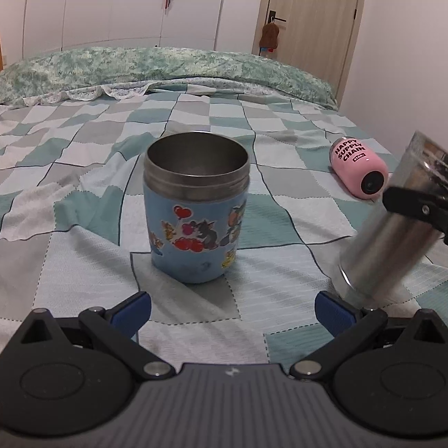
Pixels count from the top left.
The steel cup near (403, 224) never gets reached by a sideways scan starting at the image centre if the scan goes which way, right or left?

left

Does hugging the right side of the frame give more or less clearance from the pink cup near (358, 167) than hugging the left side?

less

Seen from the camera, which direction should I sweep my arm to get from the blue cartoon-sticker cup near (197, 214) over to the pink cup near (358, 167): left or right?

right

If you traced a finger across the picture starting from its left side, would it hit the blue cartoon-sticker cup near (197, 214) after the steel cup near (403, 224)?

no

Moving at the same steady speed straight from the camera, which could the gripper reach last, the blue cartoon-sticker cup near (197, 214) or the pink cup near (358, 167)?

the pink cup

